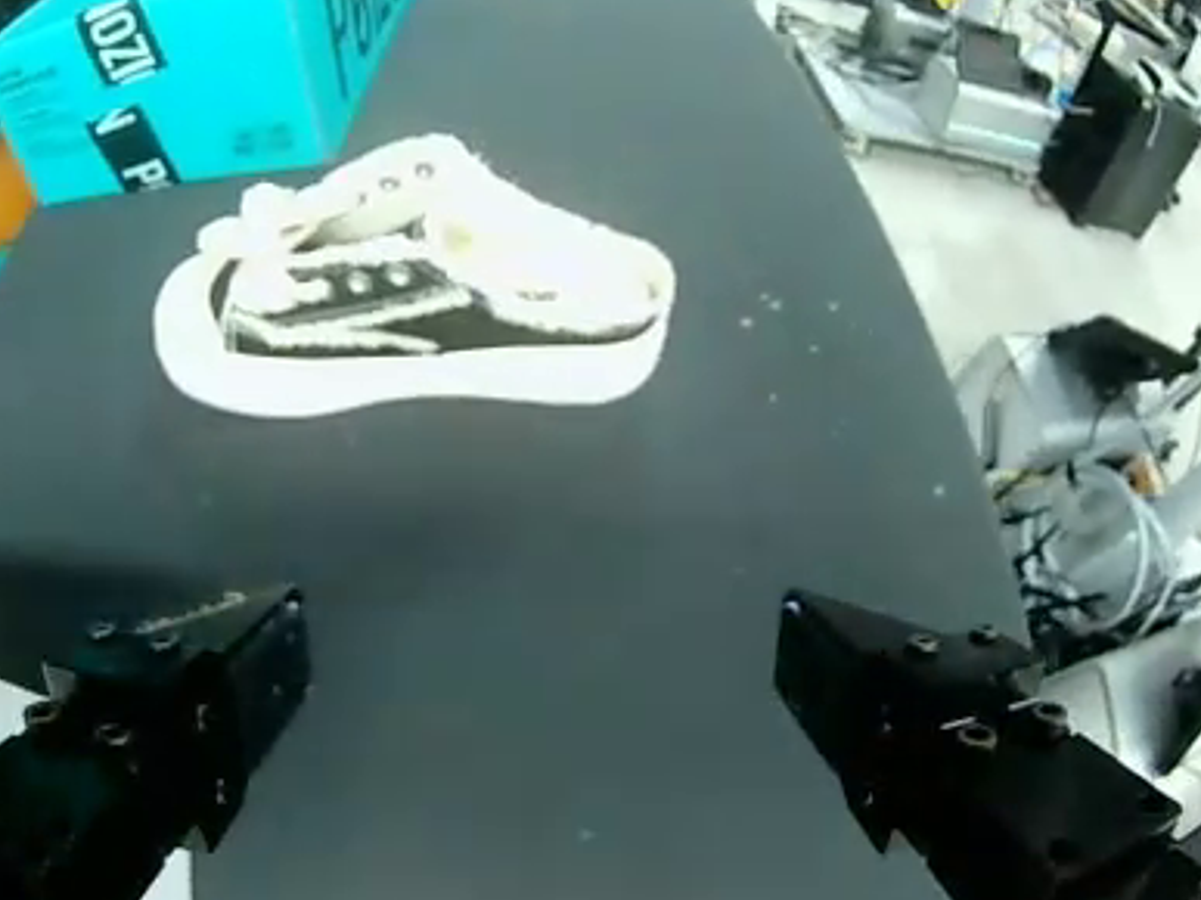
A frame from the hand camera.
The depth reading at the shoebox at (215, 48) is 0.34 m.
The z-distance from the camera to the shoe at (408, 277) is 0.25 m.
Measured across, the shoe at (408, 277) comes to 0.12 m.
